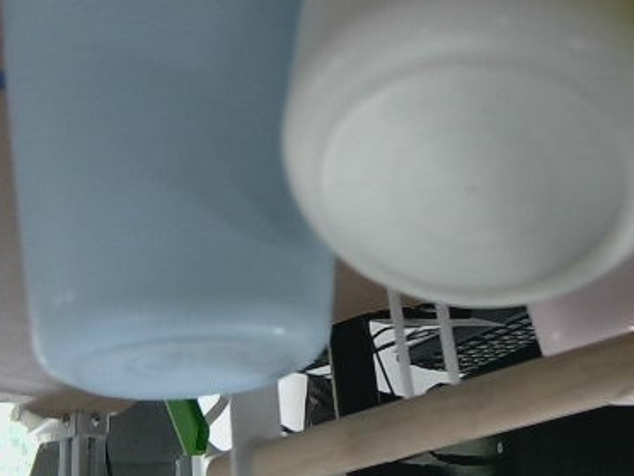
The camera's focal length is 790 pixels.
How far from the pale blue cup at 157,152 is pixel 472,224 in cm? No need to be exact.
Best guess: 6cm.

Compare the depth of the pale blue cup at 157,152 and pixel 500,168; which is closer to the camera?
Closer: pixel 500,168

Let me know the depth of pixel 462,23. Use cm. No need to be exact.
Somewhere near 9cm.

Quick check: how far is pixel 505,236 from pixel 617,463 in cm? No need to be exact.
46cm or so.

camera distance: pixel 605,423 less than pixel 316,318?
No.

